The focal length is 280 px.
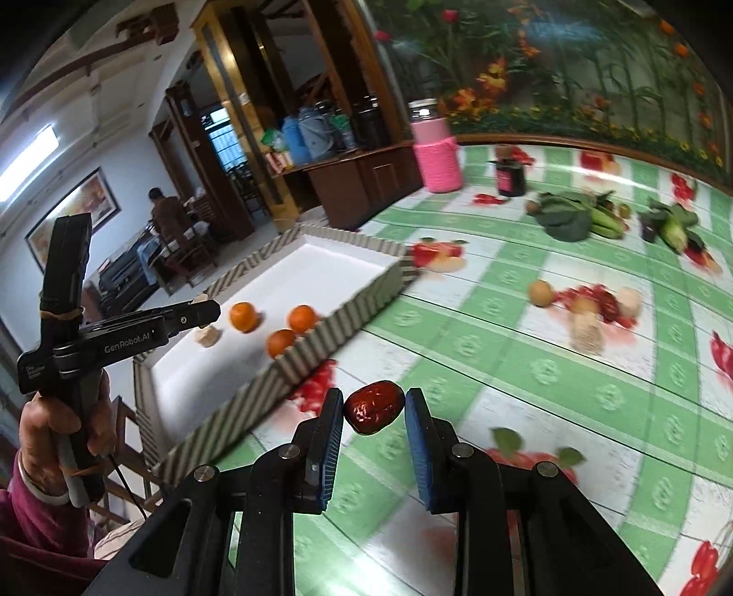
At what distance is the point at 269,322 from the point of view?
1.028 ft

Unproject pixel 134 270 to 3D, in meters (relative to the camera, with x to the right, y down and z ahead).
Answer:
(-3.698, -0.887, 3.264)

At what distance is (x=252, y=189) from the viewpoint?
369.7 cm

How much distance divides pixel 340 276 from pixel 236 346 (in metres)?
0.150

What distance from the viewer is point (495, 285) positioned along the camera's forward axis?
0.263 m

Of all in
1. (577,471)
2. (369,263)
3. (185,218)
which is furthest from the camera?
(185,218)

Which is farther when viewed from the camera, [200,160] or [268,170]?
[200,160]

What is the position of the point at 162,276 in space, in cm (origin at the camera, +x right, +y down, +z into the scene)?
(-273.1, -66.5, 297.6)

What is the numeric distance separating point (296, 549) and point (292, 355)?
149 millimetres

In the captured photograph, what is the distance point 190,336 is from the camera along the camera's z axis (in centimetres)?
34.2

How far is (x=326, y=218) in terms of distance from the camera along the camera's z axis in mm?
1861

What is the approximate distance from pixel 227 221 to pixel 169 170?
5.843 feet

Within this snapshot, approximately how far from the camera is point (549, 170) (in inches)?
16.65

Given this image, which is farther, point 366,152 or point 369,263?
point 366,152

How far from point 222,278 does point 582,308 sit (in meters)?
0.425

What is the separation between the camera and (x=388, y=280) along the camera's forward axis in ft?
0.894

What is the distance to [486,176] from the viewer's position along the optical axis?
0.507 meters

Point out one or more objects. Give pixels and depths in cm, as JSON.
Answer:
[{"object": "red date", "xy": [375, 407], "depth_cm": 11.5}]
